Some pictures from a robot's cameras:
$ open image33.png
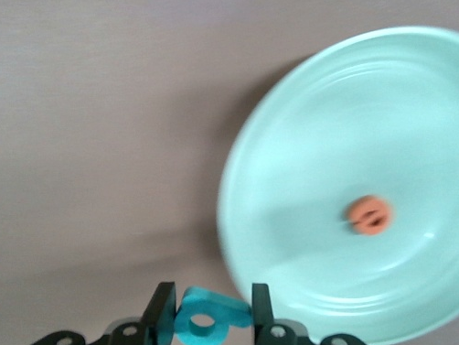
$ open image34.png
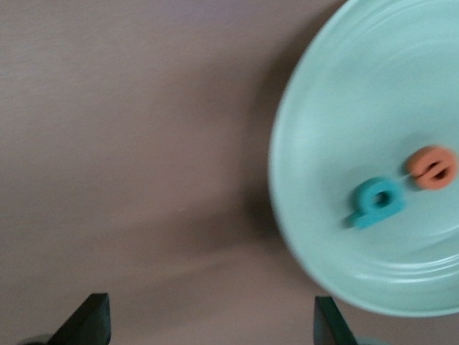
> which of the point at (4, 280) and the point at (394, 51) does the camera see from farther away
point at (4, 280)
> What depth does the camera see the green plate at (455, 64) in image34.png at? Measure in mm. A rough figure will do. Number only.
183
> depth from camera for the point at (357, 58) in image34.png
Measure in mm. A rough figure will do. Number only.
177
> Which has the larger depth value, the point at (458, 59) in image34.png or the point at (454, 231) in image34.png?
point at (454, 231) in image34.png
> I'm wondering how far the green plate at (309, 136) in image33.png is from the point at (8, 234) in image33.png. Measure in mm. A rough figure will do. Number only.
187
